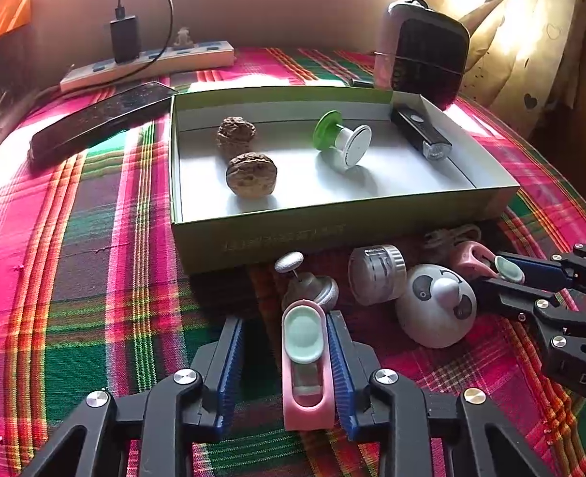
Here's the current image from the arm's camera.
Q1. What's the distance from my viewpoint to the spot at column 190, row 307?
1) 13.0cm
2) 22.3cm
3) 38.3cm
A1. 1

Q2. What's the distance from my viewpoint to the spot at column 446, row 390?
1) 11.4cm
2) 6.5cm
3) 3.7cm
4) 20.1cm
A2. 1

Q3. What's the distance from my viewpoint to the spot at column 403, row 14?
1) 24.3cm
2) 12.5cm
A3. 1

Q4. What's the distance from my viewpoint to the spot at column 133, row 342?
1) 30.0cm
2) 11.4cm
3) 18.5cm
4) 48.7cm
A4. 2

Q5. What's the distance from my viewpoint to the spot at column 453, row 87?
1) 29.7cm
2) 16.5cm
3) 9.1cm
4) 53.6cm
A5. 1

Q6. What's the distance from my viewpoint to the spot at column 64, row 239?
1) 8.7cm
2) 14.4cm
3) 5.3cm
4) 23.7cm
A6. 2

